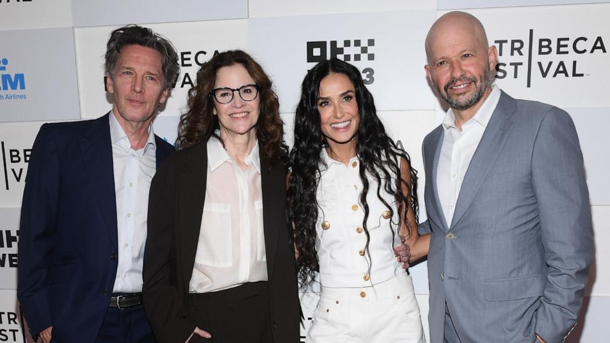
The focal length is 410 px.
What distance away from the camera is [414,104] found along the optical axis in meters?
3.11

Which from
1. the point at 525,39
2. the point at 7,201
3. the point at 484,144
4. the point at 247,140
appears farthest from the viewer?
the point at 7,201

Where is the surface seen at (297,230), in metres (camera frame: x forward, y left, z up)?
(2.35, 0.04, -0.34)

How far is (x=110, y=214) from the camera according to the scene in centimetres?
229

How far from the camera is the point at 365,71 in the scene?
3.10 meters

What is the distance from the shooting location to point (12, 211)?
353 centimetres

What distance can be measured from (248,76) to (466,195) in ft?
4.29

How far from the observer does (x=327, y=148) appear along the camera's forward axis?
2.47 meters

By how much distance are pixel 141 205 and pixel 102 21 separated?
1.79m

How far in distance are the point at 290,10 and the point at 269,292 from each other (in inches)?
82.8

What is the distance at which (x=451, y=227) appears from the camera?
2012mm

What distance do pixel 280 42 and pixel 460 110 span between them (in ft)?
5.24

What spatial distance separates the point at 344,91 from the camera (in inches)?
90.5

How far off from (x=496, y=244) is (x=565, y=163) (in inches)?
18.1

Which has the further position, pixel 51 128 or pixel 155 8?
pixel 155 8

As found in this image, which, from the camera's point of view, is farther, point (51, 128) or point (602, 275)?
point (602, 275)

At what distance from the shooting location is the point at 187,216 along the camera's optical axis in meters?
2.12

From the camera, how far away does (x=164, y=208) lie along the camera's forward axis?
214 cm

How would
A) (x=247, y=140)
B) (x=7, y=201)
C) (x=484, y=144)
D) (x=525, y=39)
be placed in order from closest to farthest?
(x=484, y=144) → (x=247, y=140) → (x=525, y=39) → (x=7, y=201)

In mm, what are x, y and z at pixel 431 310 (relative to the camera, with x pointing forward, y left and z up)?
(2221, -691, -755)

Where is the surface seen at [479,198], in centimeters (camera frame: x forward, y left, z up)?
(190, -82, -13)

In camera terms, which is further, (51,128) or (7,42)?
(7,42)

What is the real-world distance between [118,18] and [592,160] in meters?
3.78
